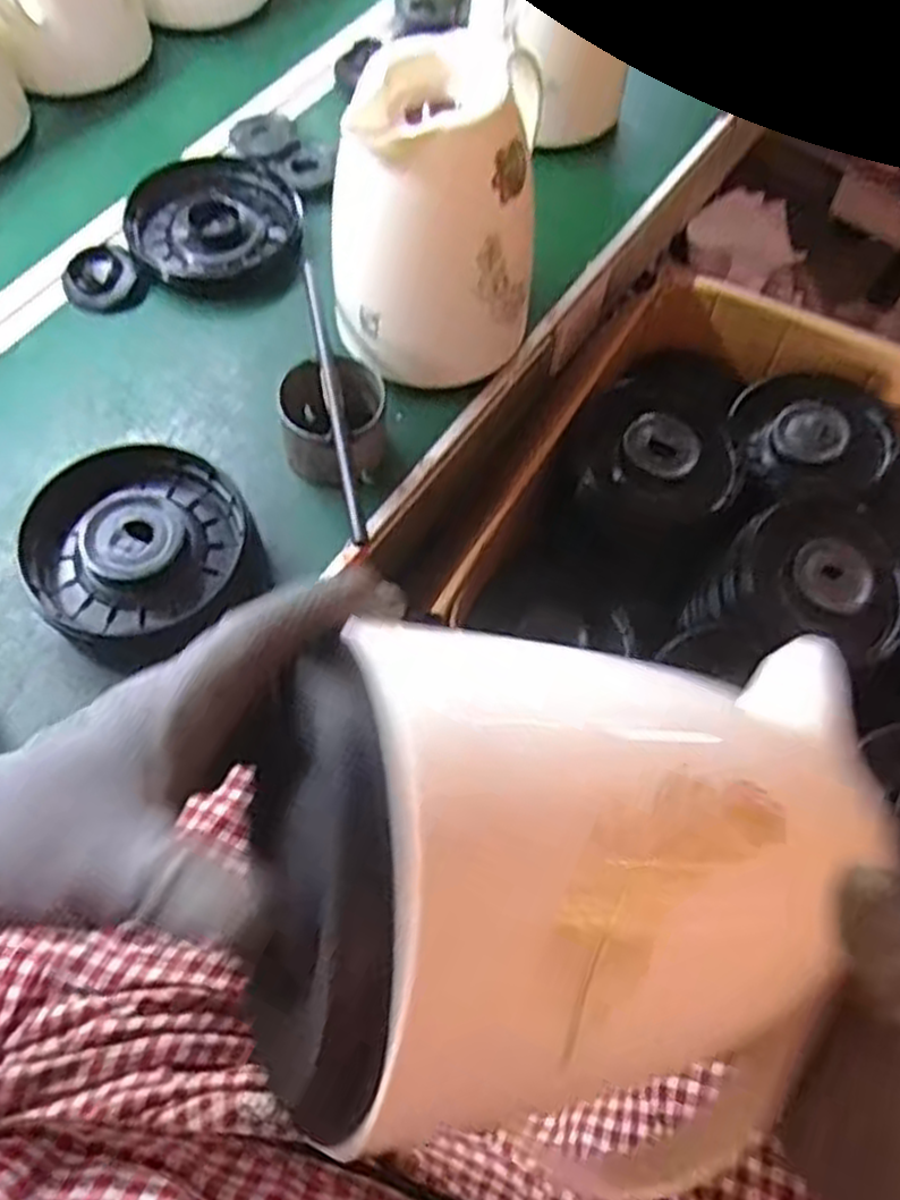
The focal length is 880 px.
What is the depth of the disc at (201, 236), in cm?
70.6
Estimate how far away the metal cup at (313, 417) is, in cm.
59.7
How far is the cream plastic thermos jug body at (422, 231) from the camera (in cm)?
59.6
